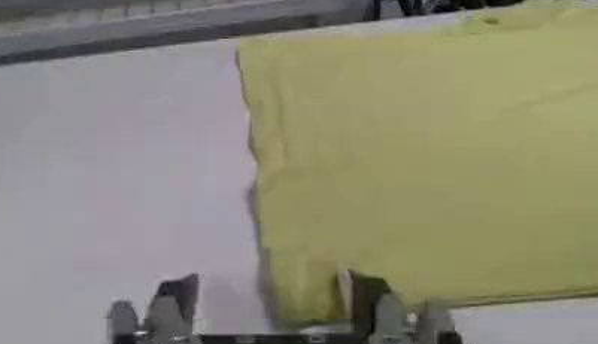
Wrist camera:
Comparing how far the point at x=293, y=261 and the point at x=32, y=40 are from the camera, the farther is the point at x=32, y=40.
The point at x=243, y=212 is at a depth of 11 in.
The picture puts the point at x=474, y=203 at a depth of 11 in.
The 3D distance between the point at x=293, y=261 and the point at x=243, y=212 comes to 2 in.
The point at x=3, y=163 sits 14 in from the camera.
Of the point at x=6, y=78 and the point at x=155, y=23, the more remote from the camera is the point at x=155, y=23.
